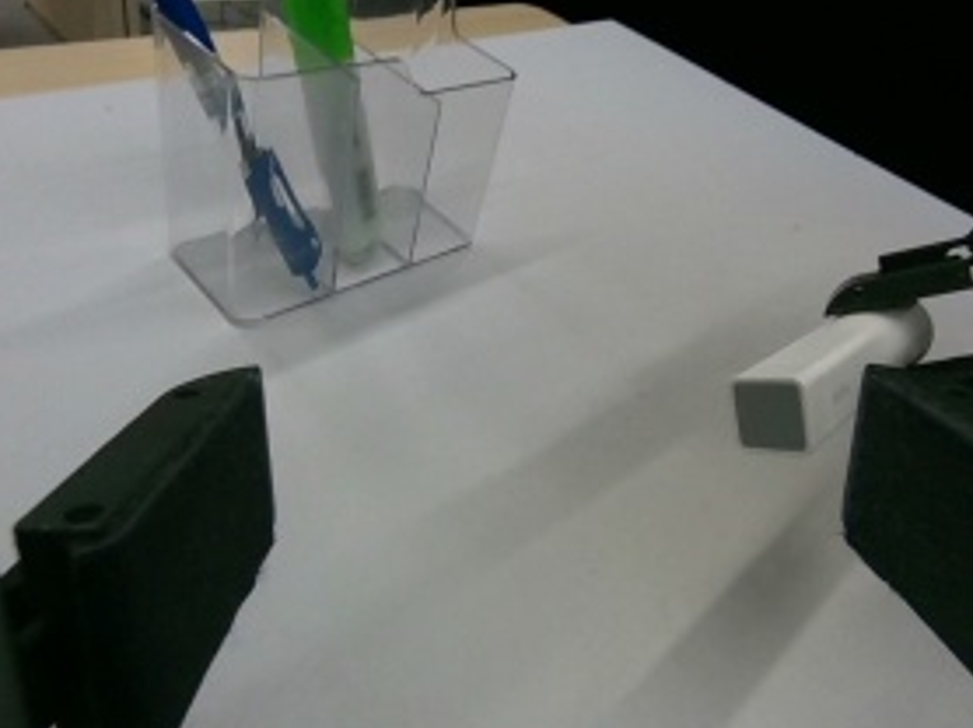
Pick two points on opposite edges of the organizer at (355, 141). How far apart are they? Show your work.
Physical size ≈ 13.0 cm
Edge pixels: (166, 165), (494, 142)
Size in pixels = sqrt((494 - 166)^2 + (165 - 142)^2) = 329 px
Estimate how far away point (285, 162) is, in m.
0.255
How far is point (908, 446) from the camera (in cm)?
8.6
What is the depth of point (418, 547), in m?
0.239
